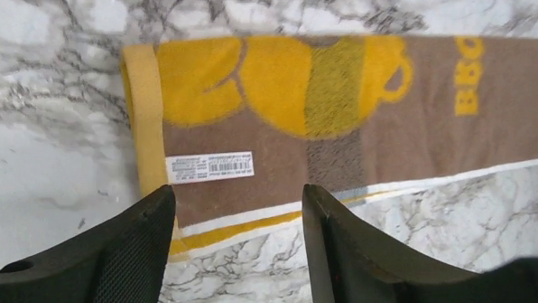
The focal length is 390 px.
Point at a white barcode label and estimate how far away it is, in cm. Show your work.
Position in the image: (193, 168)
Opposite edges: (167, 170), (252, 164)
Span in the image = sqrt((252 - 167)^2 + (170 - 164)^2) = 85 px
True span: about 5.4 cm
Depth = focal length * true span / span in the image = 390 * 5.4 / 85 = 24.8 cm
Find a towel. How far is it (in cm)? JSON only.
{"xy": [376, 117], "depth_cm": 29.5}
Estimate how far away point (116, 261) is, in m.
0.087
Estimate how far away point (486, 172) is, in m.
0.375
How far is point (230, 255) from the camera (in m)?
0.257
